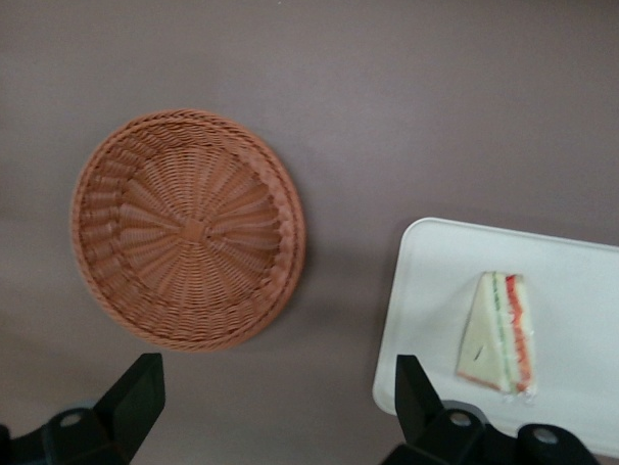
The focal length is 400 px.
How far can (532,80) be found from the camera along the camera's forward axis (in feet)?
1.513

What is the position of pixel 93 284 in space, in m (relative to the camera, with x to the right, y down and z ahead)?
(-0.271, 0.065, 0.495)

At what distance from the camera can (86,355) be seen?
1.867 ft

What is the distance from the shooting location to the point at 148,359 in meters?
0.140

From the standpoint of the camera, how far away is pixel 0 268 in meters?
0.565

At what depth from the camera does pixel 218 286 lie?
0.519 meters

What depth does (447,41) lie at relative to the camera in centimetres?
46.5

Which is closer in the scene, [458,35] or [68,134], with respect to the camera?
[458,35]

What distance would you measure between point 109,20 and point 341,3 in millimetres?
294

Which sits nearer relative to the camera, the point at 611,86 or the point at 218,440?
the point at 611,86

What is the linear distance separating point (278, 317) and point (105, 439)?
0.439 meters

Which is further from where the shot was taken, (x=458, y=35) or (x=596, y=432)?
(x=596, y=432)

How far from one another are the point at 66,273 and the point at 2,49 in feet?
1.003

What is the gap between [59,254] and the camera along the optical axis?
0.553m

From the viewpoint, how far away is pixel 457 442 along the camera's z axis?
9.5 cm

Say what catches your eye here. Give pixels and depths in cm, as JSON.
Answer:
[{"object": "tray", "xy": [575, 280], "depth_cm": 48.4}, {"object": "sandwich", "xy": [498, 333], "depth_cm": 44.1}, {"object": "basket", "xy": [188, 229], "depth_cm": 51.2}]

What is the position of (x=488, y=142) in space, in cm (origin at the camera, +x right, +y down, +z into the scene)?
(21.7, -10.9, 47.5)

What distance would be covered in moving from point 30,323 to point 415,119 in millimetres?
604
